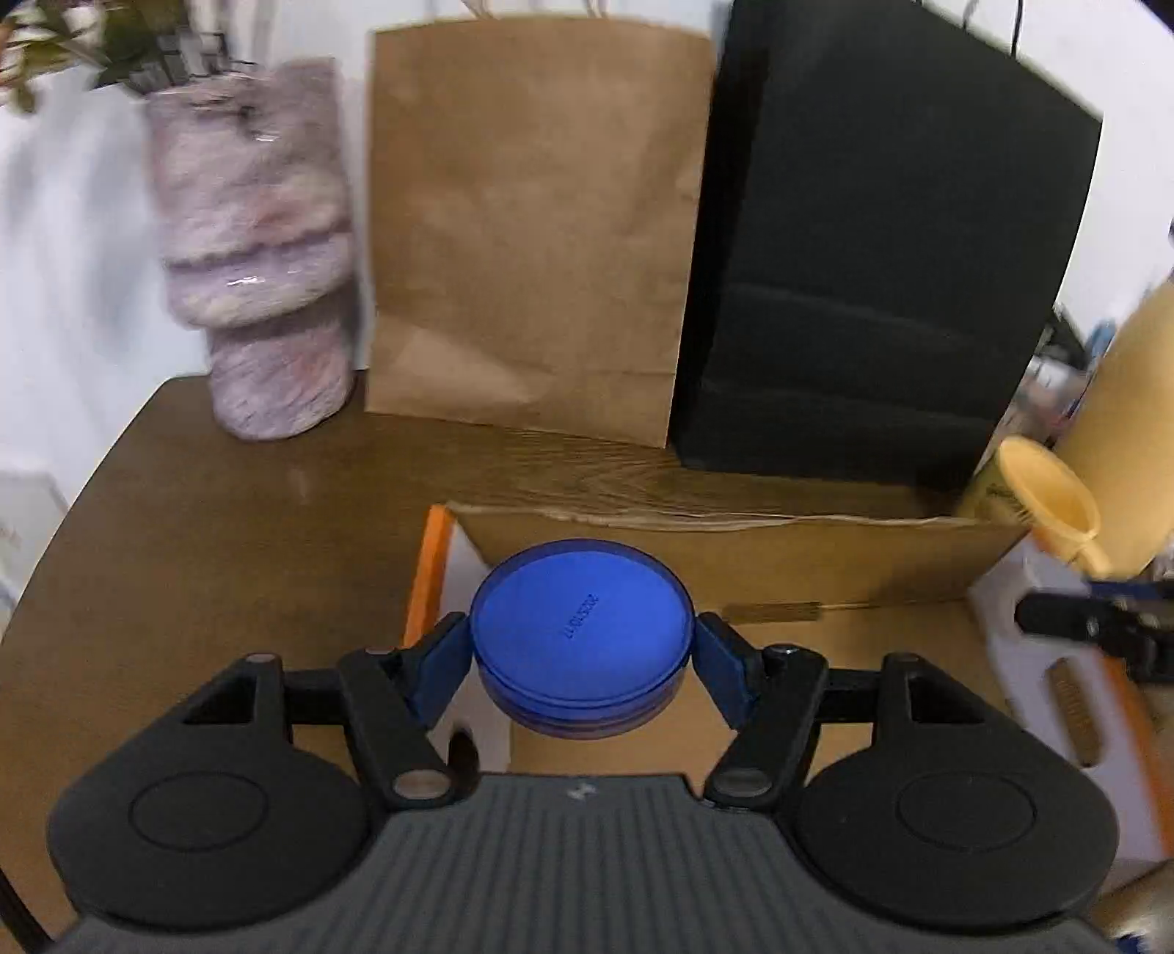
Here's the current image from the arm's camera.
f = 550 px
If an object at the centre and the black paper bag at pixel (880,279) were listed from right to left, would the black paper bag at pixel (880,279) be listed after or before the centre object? Before.
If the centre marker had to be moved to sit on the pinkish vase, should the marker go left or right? Left.
